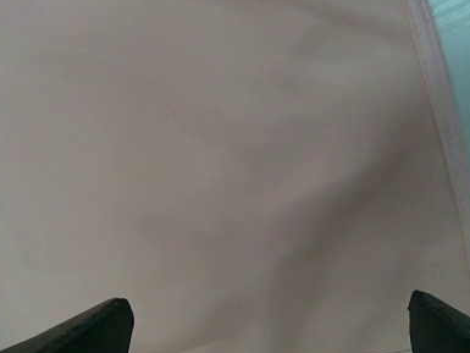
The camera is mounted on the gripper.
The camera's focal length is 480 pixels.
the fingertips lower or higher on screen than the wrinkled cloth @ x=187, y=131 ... Lower
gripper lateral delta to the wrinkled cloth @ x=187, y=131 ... Left: 37 mm
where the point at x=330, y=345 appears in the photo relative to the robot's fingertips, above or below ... Below
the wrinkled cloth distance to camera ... 210 mm
